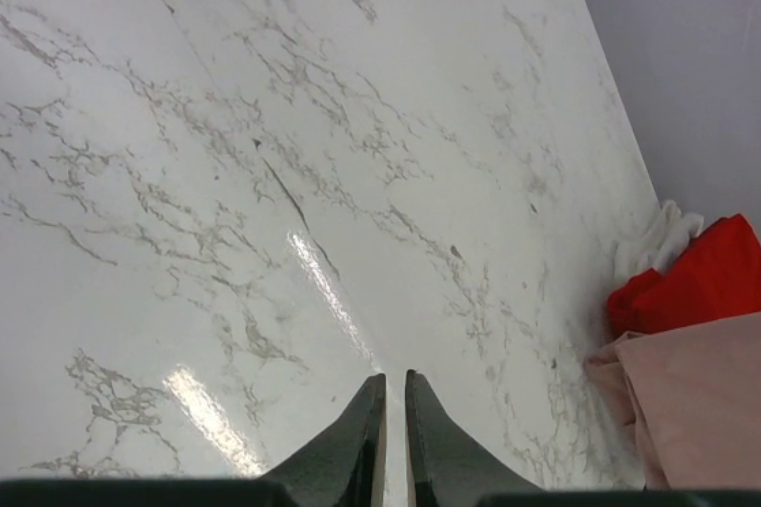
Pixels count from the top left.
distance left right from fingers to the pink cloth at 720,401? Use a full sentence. For the fingers to line up with the pink cloth at 720,401, the hand should shift 29 cm right.
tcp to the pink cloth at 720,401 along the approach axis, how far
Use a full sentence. In the pointing direction, the distance still to close between the jaws and the pink cloth at 720,401 is 16 cm.
